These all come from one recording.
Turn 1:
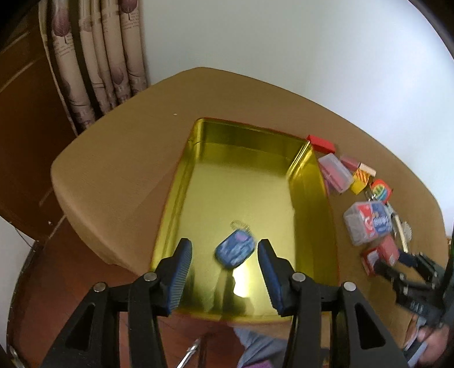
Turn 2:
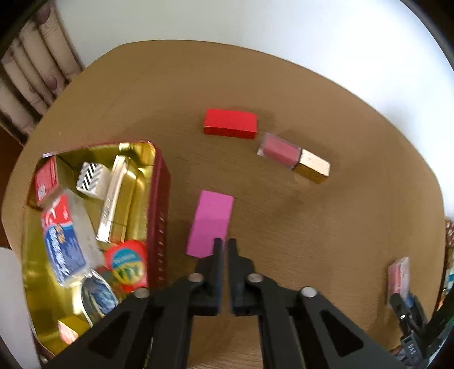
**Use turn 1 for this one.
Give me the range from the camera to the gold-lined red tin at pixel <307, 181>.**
9 inches

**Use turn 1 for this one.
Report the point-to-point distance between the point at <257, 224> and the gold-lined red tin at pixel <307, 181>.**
4 inches

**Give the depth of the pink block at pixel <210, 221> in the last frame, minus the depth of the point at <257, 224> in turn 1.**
-2 inches

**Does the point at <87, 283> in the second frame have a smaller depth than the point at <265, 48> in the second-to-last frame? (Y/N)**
Y

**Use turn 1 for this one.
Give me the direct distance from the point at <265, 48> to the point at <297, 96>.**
7 inches

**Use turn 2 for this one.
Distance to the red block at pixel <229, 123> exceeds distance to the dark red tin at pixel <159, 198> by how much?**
2 inches

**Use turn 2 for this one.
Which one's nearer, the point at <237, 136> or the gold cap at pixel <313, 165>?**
The gold cap at pixel <313, 165>

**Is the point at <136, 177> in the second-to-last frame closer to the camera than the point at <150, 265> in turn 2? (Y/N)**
N

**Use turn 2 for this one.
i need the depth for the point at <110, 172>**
6 inches

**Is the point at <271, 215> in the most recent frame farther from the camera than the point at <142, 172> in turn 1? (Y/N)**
N

